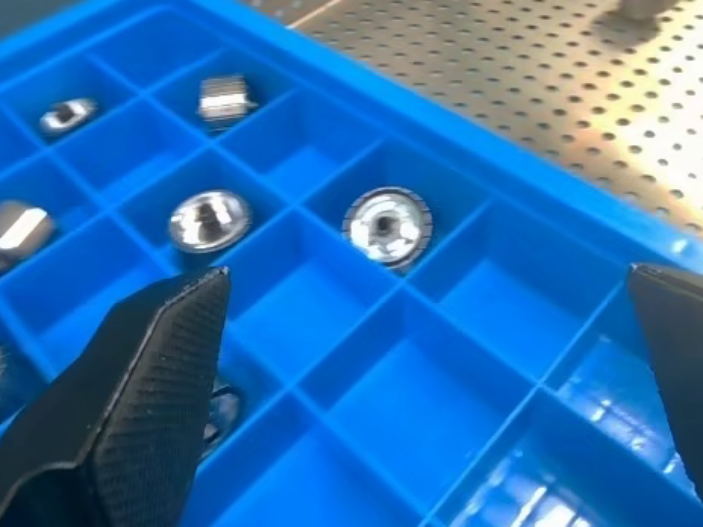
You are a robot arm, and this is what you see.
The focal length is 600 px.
Input: How far are the spot at (243, 140) and the spot at (158, 91) from each other?
A) 0.060 m
B) 0.125 m
Output: A
Input: What's the extra depth of the spot at (361, 173) beyond the spot at (146, 293)?
A) 0.178 m
B) 0.365 m
Output: A
Input: Of the spot at (384, 6) and the spot at (243, 140), which sits deeper in the scene?
A) the spot at (384, 6)
B) the spot at (243, 140)
Output: A
Input: How far from the camera would you say the spot at (471, 321) is?
A) 0.233 m
B) 0.463 m
Output: A
Input: Distance of the spot at (158, 91) from the lens?
A) 0.306 m
B) 0.451 m
C) 0.666 m
D) 0.983 m
Output: A
Input: Would you say the spot at (315, 211) lies more than 0.43 m from where the camera is?
A) Yes
B) No
Output: B
